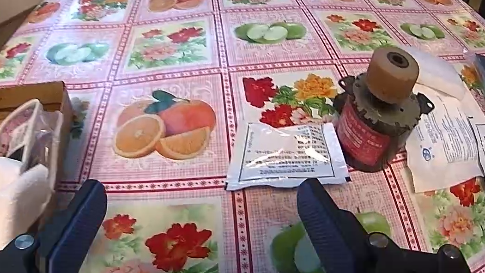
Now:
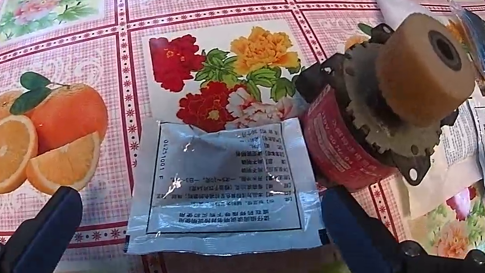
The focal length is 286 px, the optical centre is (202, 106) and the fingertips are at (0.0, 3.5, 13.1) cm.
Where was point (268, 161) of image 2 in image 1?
[313, 142]
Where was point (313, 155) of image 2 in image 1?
[342, 142]
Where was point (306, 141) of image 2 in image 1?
[338, 134]
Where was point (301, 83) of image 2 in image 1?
[337, 104]
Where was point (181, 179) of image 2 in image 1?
[261, 152]
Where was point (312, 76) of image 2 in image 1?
[341, 96]
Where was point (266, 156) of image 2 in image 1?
[312, 139]
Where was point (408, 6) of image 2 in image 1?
[423, 56]
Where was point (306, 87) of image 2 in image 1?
[340, 106]
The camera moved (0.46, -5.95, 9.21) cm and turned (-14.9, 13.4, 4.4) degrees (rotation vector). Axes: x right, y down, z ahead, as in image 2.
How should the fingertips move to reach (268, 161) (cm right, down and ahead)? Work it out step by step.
Match in image 1: (313, 142)
Lens distortion: small
Without the rotation = (313, 142) rotated by (14.9, -13.4, -4.4) degrees = (241, 61)
Parallax in y = 61 - 161 = -100 px
Pixels from centre = 61 - 106 = -45 px
Depth = (focal length · move down - pixels from centre · move ahead) / parallax = (286 · (-5.95) - (-45) · 9.21) / (-100) = (-1701.7 - (-414.45)) / (-100) = -1287.25 / (-100) = 12.9 cm
Right of the camera ≈ 3.1 cm
Down from the camera ≈ 2.6 cm
From the fingertips = (right, down, depth) - fingertips = (3.1, 2.6, 12.9) - (0.0, 3.5, 13.1) = (3.1, -0.9, -0.2) cm
Would closing now pinch that exact spot? maybe
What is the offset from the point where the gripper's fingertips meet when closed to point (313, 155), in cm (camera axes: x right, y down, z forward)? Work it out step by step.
Match in image 1: (342, 142)
Lens distortion: large, but it mostly cancels out here
Without the rotation = (342, 142) rotated by (14.9, -13.4, -4.4) degrees = (266, 59)
Parallax in y = 59 - 155 = -96 px
Pixels from centre = 59 - 106 = -47 px
Depth = (focal length · move down - pixels from centre · move ahead) / parallax = (286 · (-5.95) - (-47) · 9.21) / (-96) = (-1701.7 - (-432.87)) / (-96) = -1268.83 / (-96) = 13.2 cm
Right of the camera ≈ 5.5 cm
Down from the camera ≈ 2.5 cm
From the fingertips = (right, down, depth) - fingertips = (5.5, 2.5, 13.2) - (0.0, 3.5, 13.1) = (5.5, -1.0, 0.1) cm
Would closing now pinch that exact spot? no
